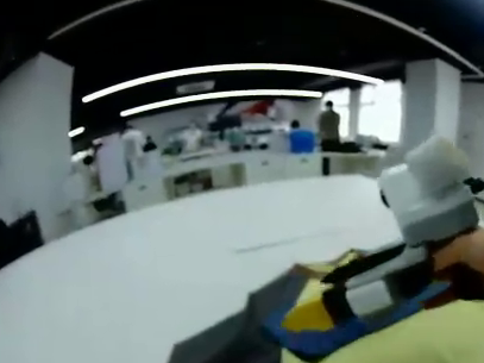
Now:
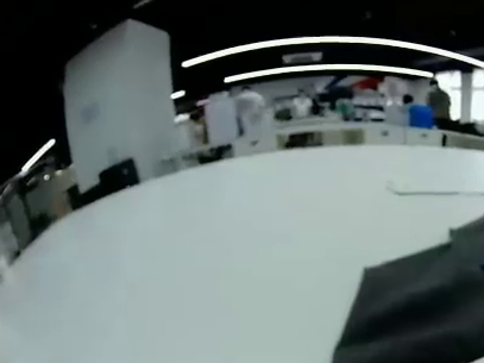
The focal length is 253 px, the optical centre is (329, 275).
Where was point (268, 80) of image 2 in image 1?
[163, 111]
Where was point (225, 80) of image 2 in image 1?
[121, 114]
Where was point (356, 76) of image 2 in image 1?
[247, 102]
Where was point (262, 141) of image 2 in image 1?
[149, 186]
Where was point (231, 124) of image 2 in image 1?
[121, 169]
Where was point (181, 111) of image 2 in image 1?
[79, 149]
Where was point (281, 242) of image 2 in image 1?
[140, 319]
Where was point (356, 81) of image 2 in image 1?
[246, 107]
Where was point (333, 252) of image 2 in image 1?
[172, 326]
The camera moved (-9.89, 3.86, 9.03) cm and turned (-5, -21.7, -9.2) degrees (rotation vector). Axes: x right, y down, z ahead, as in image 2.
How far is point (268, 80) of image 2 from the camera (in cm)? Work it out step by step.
In image 1: (163, 111)
Lens distortion: too large to triangulate
Depth by eye ≈ 475.6 cm
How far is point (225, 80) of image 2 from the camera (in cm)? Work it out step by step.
In image 1: (121, 114)
Lens distortion: too large to triangulate
Depth by eye ≈ 445.7 cm
